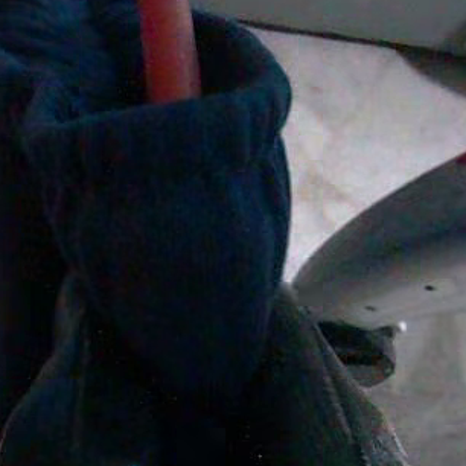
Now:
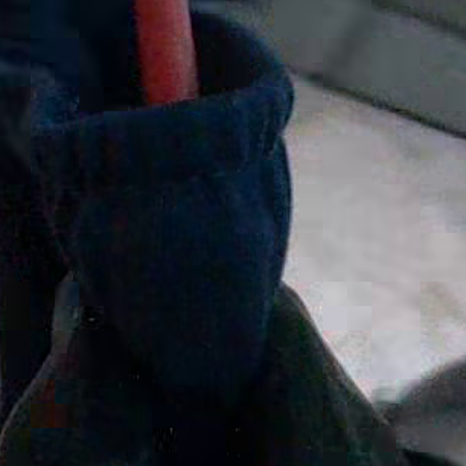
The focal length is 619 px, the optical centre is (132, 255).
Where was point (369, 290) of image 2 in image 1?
hidden
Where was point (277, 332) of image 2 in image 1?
on the gripper
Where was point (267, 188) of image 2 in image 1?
on the gripper
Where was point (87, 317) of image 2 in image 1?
on the gripper
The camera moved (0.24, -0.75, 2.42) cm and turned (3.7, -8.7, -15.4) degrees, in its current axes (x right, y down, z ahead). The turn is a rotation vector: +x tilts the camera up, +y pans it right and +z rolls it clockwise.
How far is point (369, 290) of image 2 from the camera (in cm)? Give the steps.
Same point in image 1: hidden, so can't triangulate
Depth ≈ 93.5 cm
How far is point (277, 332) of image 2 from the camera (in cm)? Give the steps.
Same point in image 1: it moves with the camera, so can't triangulate
Depth ≈ 6.4 cm
